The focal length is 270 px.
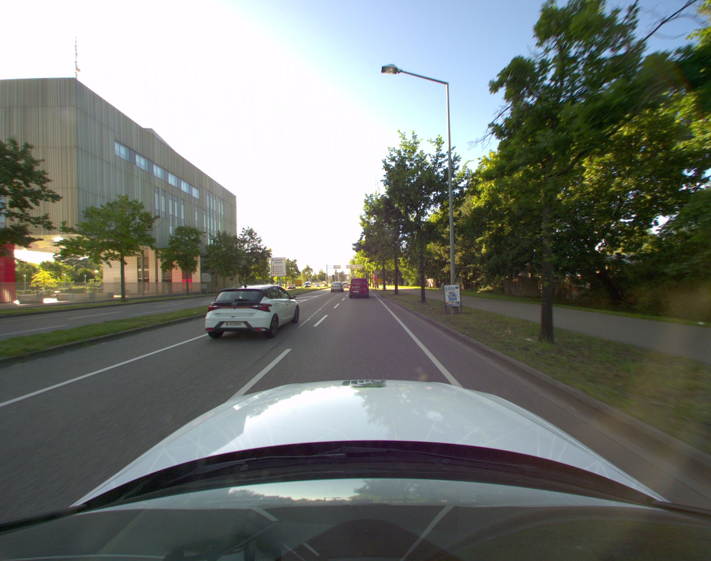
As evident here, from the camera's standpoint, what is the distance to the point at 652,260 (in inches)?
450

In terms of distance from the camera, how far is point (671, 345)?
5081 millimetres

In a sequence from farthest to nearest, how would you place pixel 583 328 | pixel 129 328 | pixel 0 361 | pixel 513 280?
1. pixel 513 280
2. pixel 129 328
3. pixel 583 328
4. pixel 0 361

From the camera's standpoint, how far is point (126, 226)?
24988 mm

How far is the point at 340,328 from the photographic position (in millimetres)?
8505

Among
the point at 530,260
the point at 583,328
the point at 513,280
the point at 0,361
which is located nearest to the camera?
the point at 0,361

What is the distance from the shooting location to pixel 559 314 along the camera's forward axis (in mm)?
9220

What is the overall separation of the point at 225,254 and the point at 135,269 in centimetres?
1996

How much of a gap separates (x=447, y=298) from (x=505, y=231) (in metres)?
9.94

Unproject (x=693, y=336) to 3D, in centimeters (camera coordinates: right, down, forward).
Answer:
(698, 120, 559)

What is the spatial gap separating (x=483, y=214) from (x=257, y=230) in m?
48.2

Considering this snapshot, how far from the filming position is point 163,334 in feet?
25.2

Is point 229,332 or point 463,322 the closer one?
point 229,332

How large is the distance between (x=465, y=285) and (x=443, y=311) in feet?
101

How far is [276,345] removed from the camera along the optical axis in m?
6.40

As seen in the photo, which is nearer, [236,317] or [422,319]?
[236,317]

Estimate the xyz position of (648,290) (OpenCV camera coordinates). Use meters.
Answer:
(11.83, 0.48, 10.93)

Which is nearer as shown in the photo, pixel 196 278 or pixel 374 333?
pixel 374 333

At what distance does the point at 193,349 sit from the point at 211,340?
763 millimetres

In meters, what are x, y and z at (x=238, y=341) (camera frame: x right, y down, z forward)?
(-3.11, 1.57, 6.79)

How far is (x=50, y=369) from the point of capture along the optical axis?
4.75 metres

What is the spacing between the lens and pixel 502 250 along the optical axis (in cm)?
1701

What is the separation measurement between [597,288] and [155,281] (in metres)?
51.9
